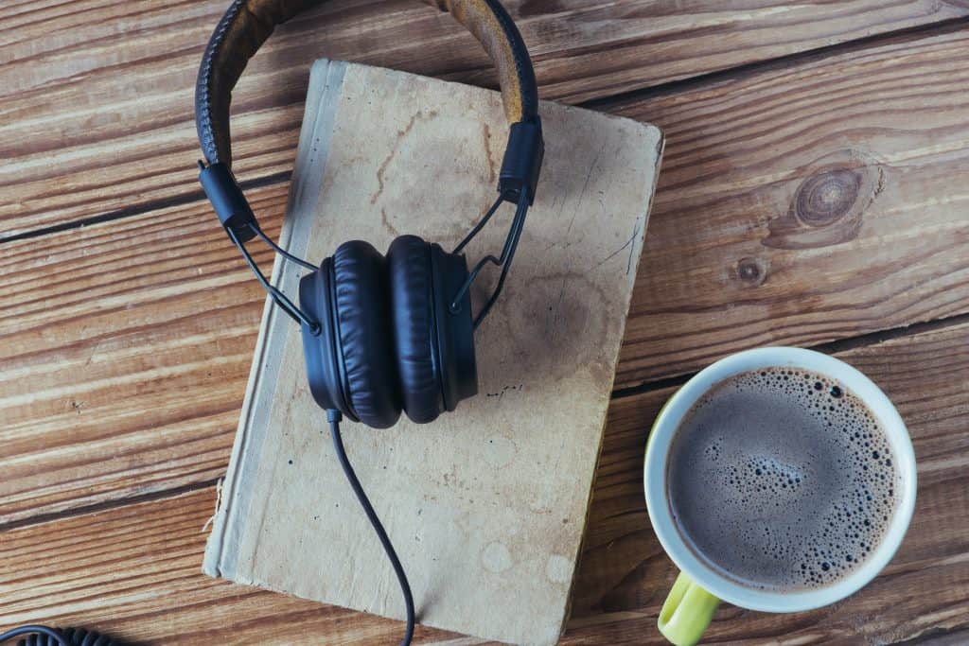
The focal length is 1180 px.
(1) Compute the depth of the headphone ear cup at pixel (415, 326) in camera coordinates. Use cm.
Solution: 39.8 cm.
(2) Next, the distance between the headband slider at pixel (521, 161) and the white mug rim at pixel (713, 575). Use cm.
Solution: 16.3 cm.
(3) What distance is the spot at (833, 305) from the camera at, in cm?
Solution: 47.2 cm.
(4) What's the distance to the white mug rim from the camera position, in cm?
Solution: 41.9 cm.
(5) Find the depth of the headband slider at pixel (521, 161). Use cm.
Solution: 41.8 cm.
